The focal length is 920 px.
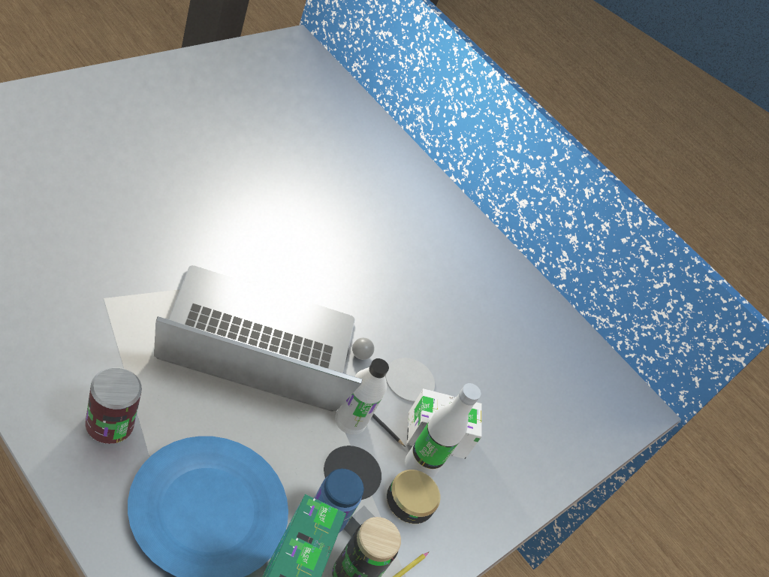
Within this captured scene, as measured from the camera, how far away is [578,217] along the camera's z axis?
6.159 feet

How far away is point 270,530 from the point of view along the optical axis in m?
1.406

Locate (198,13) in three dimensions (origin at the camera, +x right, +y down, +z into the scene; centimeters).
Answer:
(-58.2, -86.0, 287.4)

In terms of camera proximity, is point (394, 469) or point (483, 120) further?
point (483, 120)

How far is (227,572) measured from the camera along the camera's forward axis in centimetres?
134.0

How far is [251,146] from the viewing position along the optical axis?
1.970 meters

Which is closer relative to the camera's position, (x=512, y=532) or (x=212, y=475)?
(x=212, y=475)

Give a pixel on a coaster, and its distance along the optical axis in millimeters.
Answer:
(408,379), 1692 millimeters

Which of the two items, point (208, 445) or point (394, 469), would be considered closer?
point (208, 445)

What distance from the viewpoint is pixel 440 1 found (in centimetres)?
405.9

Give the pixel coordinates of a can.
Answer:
(113, 405)

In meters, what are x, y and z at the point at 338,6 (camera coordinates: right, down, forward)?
(-0.111, -0.678, 2.205)

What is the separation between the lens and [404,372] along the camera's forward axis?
1699mm

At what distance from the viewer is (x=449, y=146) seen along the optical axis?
6.835ft

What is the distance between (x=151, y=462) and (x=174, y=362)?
0.197 m

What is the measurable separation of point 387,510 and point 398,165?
2.842 ft

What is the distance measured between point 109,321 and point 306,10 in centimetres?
108.2

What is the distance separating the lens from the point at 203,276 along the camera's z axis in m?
1.682

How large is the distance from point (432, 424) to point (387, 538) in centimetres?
22.8
